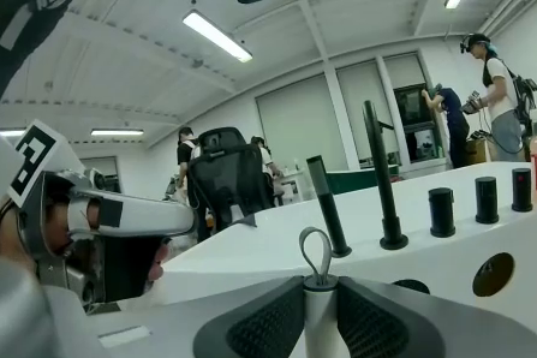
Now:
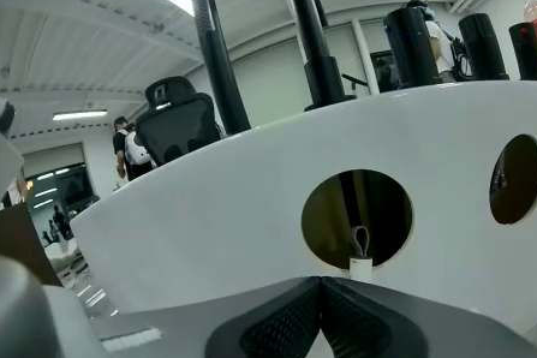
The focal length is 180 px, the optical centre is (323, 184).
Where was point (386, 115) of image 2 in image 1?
[419, 258]
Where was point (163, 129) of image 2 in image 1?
[215, 172]
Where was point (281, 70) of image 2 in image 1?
[309, 104]
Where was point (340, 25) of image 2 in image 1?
[365, 62]
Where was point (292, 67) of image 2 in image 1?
[320, 103]
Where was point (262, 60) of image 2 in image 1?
[292, 94]
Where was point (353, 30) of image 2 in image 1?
[378, 67]
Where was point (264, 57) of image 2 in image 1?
[294, 91]
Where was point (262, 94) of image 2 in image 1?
[291, 126]
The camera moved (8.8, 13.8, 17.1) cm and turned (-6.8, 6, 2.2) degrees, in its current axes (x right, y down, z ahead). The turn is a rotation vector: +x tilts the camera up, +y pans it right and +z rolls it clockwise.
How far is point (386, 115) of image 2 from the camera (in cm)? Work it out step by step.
Match in image 1: (419, 258)
Lens distortion: too large to triangulate
Depth by eye ≈ 12.8 cm
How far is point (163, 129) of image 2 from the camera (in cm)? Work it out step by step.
Match in image 1: (215, 172)
Lens distortion: too large to triangulate
Depth by eye ≈ 77.5 cm
